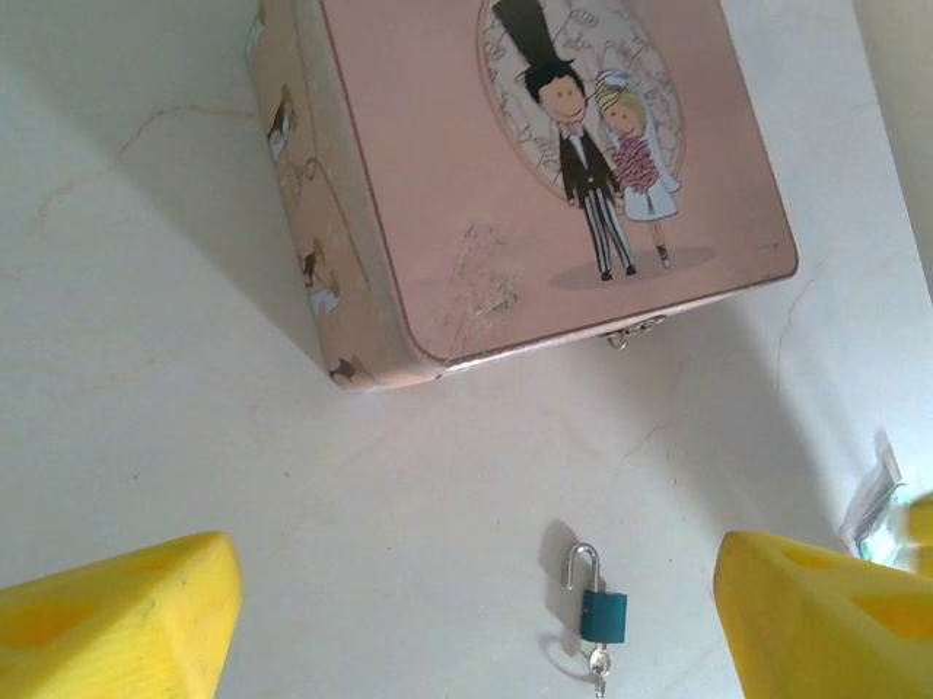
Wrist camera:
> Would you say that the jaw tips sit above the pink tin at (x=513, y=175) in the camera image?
No.
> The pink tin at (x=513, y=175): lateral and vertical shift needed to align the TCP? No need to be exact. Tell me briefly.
Slide 1 cm to the right and 4 cm up.
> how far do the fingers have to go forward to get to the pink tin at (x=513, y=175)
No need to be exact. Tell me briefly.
The pink tin at (x=513, y=175) is 16 cm ahead.
